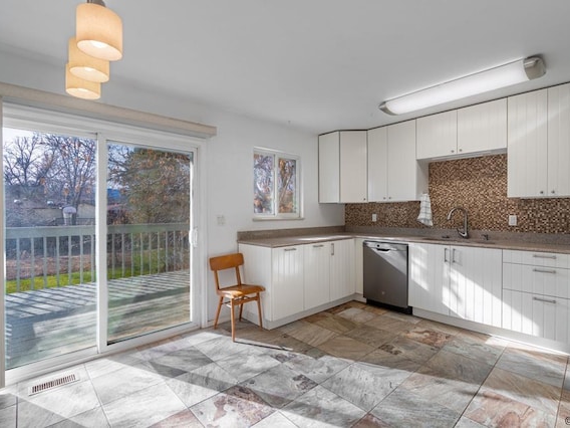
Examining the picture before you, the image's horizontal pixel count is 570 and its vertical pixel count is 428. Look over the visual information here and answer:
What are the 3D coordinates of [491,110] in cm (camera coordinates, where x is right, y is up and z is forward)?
(210, 106, 306)

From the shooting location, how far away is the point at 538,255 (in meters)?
2.64

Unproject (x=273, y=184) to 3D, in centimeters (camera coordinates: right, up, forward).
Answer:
(-15, 40, 403)

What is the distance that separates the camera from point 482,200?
3450 mm

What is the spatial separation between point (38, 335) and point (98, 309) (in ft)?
1.43

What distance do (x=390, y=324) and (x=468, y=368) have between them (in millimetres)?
968

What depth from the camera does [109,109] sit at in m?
2.51

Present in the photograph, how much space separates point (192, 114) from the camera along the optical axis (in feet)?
10.3

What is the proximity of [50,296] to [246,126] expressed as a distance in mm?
2524

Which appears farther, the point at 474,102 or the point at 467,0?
the point at 474,102

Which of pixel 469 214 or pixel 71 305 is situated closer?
pixel 71 305

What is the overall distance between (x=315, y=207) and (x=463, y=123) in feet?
6.90

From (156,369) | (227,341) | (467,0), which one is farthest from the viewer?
(227,341)

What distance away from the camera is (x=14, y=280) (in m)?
2.30

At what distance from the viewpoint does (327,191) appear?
4.38 metres

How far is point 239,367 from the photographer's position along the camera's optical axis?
240cm

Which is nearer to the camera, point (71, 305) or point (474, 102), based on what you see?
point (71, 305)

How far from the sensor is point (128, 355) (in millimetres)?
2632

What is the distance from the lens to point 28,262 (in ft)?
7.68

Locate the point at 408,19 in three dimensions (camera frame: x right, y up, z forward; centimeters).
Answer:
(74, 116, 179)

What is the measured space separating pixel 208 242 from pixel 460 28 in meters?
2.78

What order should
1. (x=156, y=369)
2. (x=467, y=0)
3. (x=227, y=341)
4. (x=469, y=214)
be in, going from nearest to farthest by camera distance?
(x=467, y=0)
(x=156, y=369)
(x=227, y=341)
(x=469, y=214)

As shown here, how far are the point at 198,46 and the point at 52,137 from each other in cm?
142
